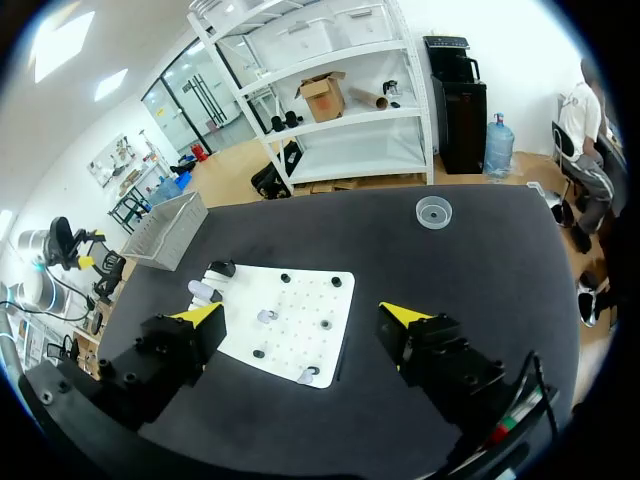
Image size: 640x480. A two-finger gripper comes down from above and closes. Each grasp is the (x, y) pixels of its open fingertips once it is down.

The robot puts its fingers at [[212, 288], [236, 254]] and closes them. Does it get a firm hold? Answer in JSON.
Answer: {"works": false, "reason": "blocked"}

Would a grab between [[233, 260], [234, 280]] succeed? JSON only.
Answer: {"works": true}

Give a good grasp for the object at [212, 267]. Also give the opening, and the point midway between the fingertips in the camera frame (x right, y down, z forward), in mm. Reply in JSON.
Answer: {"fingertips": [[210, 271], [240, 271]], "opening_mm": 81, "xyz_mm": [-155, 72, 371]}

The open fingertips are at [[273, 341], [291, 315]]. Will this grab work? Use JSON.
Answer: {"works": false, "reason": "misses"}

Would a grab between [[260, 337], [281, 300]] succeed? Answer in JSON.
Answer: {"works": true}

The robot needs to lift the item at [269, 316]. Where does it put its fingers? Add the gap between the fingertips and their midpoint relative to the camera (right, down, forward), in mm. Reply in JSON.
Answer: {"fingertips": [[262, 338], [275, 299]], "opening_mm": 62, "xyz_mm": [-54, 119, 275]}

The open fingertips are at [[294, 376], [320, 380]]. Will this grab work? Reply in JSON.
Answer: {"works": true}

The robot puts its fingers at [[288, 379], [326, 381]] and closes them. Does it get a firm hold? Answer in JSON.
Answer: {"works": true}

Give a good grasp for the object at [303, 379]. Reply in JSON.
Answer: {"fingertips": [[288, 368], [330, 385]]}

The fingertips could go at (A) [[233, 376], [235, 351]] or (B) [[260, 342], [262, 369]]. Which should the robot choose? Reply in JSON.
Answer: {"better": "B", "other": "misses"}

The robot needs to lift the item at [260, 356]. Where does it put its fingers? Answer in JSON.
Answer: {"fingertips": [[260, 366], [262, 344]]}

